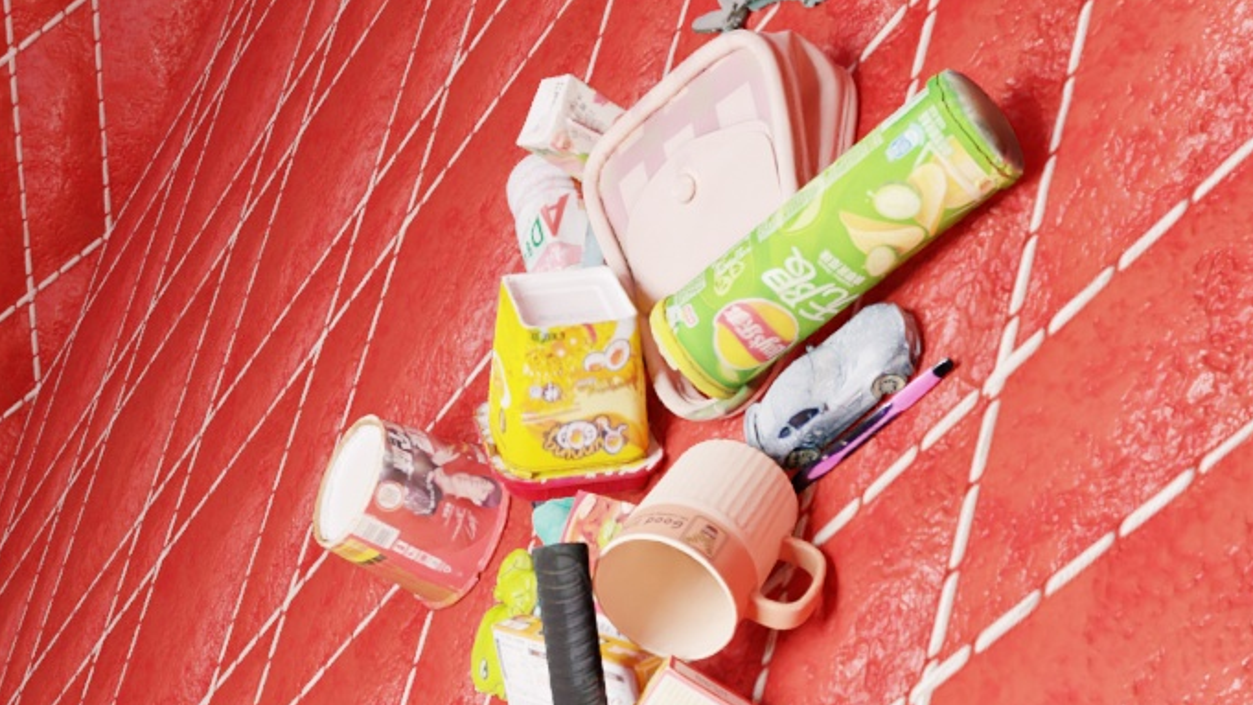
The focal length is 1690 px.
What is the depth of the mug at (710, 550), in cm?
93.4
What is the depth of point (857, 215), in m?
0.906
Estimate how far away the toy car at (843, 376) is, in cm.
96.2
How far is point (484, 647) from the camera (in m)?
1.168
